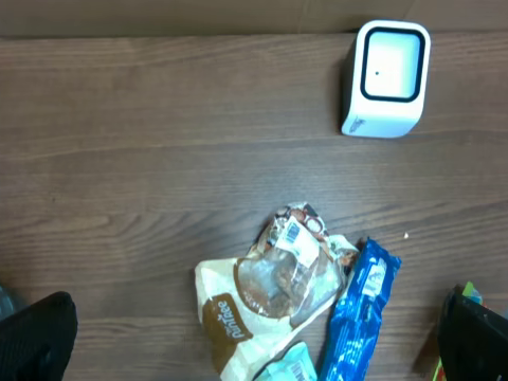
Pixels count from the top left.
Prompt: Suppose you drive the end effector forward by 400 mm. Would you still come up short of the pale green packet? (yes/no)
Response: No.

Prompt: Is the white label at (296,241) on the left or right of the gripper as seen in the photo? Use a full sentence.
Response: To center on the white label at (296,241), the arm must translate right.

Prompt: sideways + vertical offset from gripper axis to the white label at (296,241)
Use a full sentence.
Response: The in-plane displacement from the gripper axis to the white label at (296,241) amounts to 51 mm to the right and 153 mm down.

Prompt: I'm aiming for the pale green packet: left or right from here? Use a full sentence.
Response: Relative to my fingers, the pale green packet is on my right.

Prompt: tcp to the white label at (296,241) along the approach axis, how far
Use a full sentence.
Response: Measured along the approach axis, the fingertips are short of the white label at (296,241) by 260 mm.

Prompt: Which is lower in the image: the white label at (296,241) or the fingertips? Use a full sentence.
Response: The fingertips are lower in the image.

